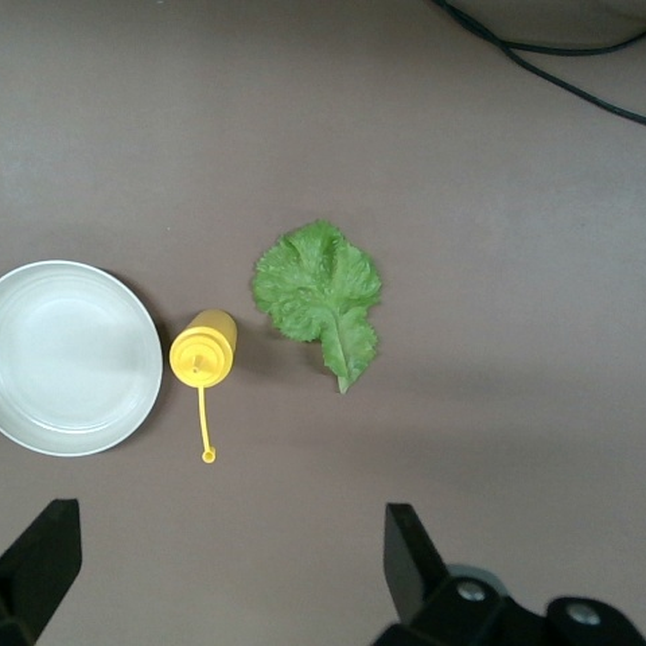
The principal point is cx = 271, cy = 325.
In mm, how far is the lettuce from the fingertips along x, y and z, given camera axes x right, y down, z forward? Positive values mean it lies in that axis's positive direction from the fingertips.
(56, -98, 348)
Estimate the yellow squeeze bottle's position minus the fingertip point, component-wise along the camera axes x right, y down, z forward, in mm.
(-38, -42, 218)
